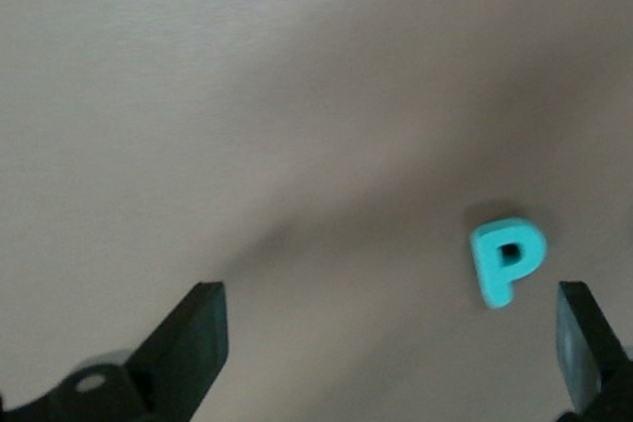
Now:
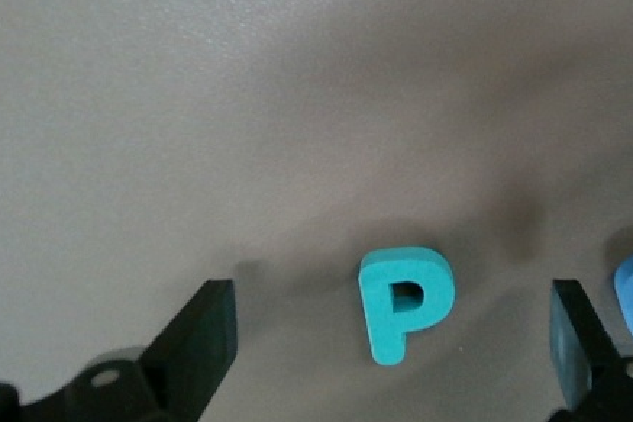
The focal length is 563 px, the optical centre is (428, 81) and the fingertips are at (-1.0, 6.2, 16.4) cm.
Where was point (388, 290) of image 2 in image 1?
[496, 252]
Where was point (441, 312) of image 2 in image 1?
[536, 262]
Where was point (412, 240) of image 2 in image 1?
[507, 214]
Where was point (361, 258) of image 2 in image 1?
[470, 231]
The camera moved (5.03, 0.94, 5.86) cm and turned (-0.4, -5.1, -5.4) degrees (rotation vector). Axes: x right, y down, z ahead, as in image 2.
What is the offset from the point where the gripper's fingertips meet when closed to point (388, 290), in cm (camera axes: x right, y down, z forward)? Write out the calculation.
Same point in image 1: (496, 252)
Lens distortion: small
Without the rotation = (496, 252) rotated by (0.4, 5.1, 5.4) degrees = (531, 258)
Parallax in x = 531 - 388 = 143 px
Pixels from centre = 531 - 428 = 103 px
Depth = (focal length * move right - pixels from centre * move ahead) / parallax = (563 * 5.03 - 103 * 5.86) / 143 = (2831.89 - 603.58) / 143 = 2228.31 / 143 = 15.6 cm
Right of the camera = (x - centre x) * depth / focal length = (388 - 428) * 15.6 / 563 = -1.1 cm
Down from the camera = (y - centre y) * depth / focal length = (290 - 81) * 15.6 / 563 = 5.8 cm
Offset = (right, down, depth) - fingertips = (-1.1, 5.8, 15.6) - (-1.0, 6.2, 16.4) = (-0.1, -0.4, -0.8) cm
Would closing now pinch that exact spot? yes
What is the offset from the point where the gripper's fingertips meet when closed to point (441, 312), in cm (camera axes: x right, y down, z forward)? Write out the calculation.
Same point in image 1: (536, 262)
Lens distortion: small
Without the rotation = (536, 262) rotated by (0.4, 5.1, 5.4) degrees = (571, 273)
Parallax in x = 571 - 441 = 130 px
Pixels from centre = 571 - 428 = 143 px
Depth = (focal length * move right - pixels from centre * move ahead) / parallax = (563 * 5.03 - 143 * 5.86) / 130 = (2831.89 - 837.98) / 130 = 1993.91 / 130 = 15.3 cm
Right of the camera = (x - centre x) * depth / focal length = (441 - 428) * 15.3 / 563 = 0.4 cm
Down from the camera = (y - centre y) * depth / focal length = (312 - 81) * 15.3 / 563 = 6.3 cm
Offset = (right, down, depth) - fingertips = (0.4, 6.3, 15.3) - (-1.0, 6.2, 16.4) = (1.4, 0.1, -1.1) cm
Would closing now pinch that exact spot? yes
